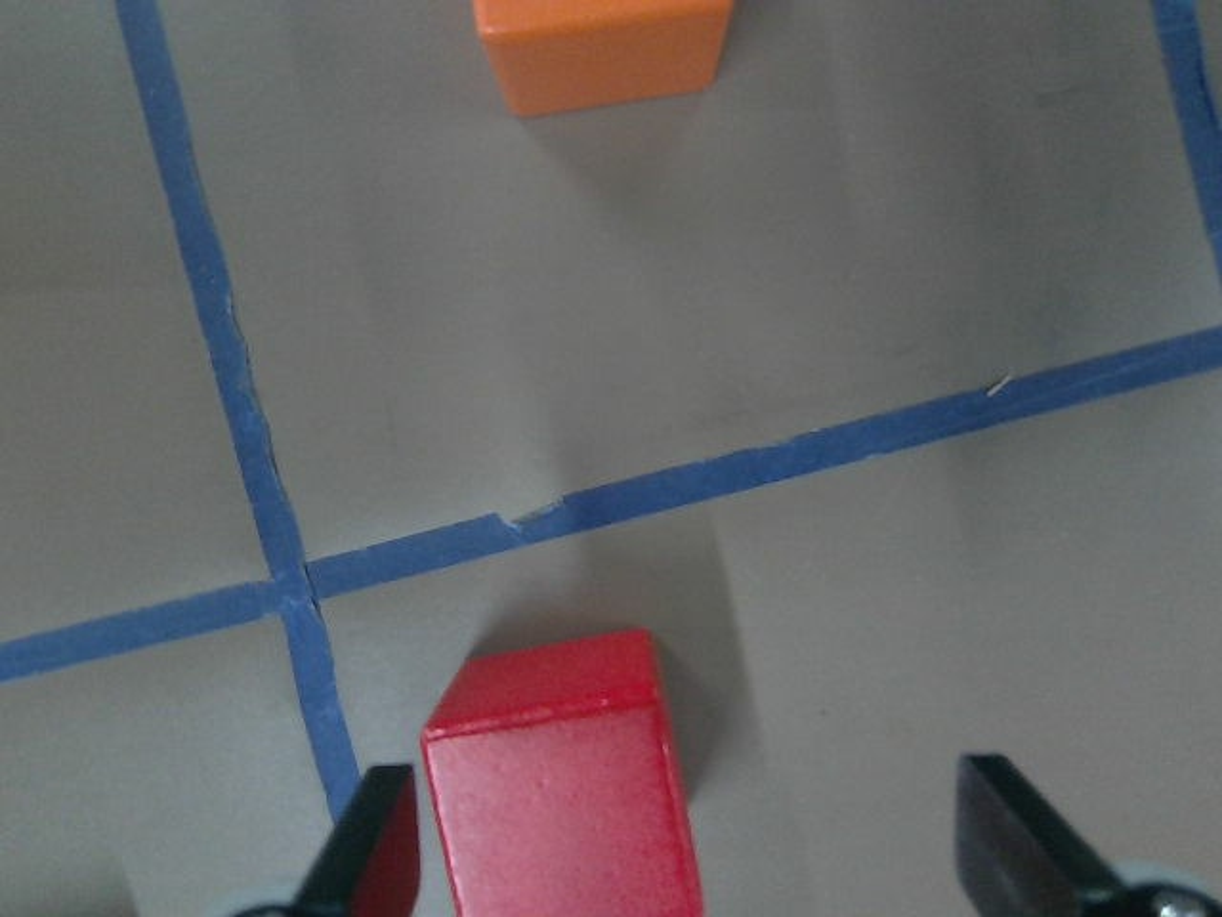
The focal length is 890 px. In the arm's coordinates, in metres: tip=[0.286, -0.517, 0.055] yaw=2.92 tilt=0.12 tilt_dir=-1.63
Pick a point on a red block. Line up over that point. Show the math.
Red block: pixel (552, 776)
Where the gripper would land: (677, 755)
Gap right in the image ~ -0.025 m
Gap up in the image ~ -0.004 m
Image right, in the arm's axes = (cos(yaw), sin(yaw)) = (cos(2.92), sin(2.92)) = (-0.976, 0.220)
Image up, in the arm's axes = (-sin(yaw), cos(yaw)) = (-0.220, -0.976)
Move = gap right * image right + gap up * image up = -0.025 * (-0.976, 0.220) + (-0.004) * (-0.220, -0.976) = (0.025, -0.002) m
Goal = tip + move = (0.286, -0.517) + (0.025, -0.002) = (0.311, -0.519) m
Length of the move = sqrt(0.025**2 + (-0.002)**2) = 0.025 m
Lined up before the move (within 0.02 m)? 0.025 >= 0.02, so no
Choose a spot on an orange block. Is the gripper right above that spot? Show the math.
Orange block: pixel (600, 48)
Where the gripper would land: (677, 755)
Gap right in the image ~ -0.012 m
Gap up in the image ~ 0.141 m
Image right, in the arm's axes = (cos(yaw), sin(yaw)) = (cos(2.92), sin(2.92)) = (-0.976, 0.220)
Image up, in the arm's axes = (-sin(yaw), cos(yaw)) = (-0.220, -0.976)
Move = gap right * image right + gap up * image up = -0.012 * (-0.976, 0.220) + 0.141 * (-0.220, -0.976) = (-0.019, -0.140) m
Goal = tip + move = (0.286, -0.517) + (-0.019, -0.140) = (0.267, -0.657) m
Length of the move = sqrt((-0.019)**2 + (-0.140)**2) = 0.141 m
Lined up (within 0.02 m)? 0.141 >= 0.02, so no
